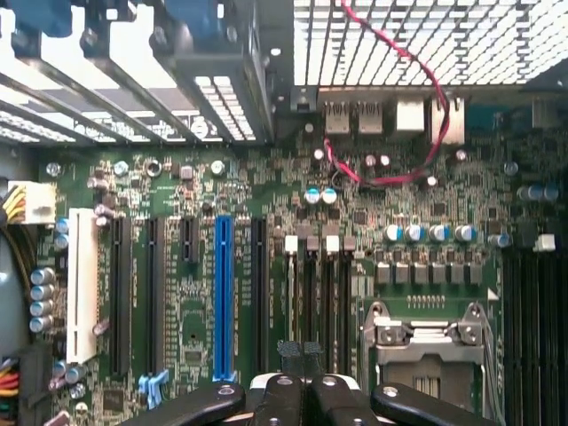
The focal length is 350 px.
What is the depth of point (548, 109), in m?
0.180
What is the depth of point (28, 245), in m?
0.204
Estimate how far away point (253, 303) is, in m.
0.202
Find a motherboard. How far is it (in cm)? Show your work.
Position in the image: (211, 256)
Opposite edges: (55, 275), (501, 268)
Size in the image = sqrt((501 - 55)^2 + (275 - 268)^2) = 446 px
Actual size: about 26.4 cm
Distance = focal length * actual size / size in the image = 350 * 26.4 / 446 = 20.7 cm
